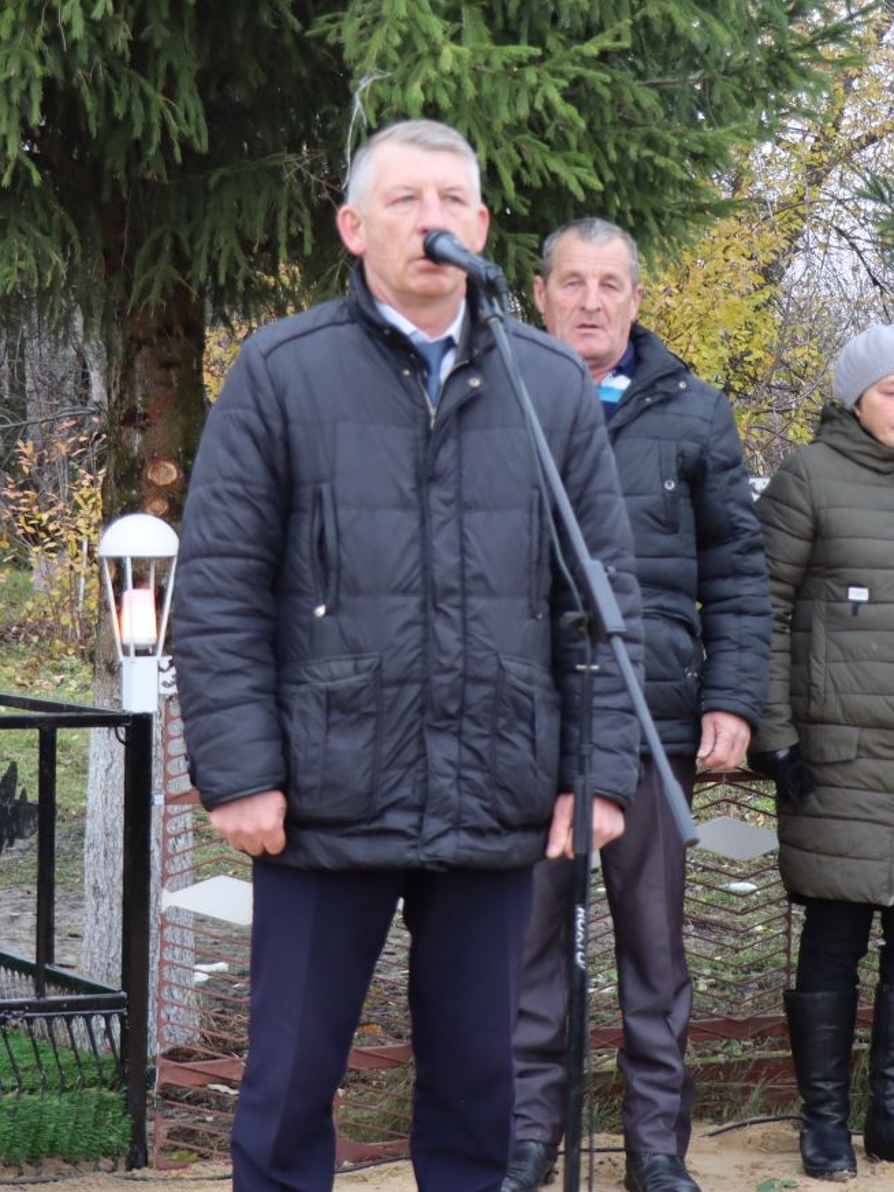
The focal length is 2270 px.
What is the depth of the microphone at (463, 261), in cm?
308.6
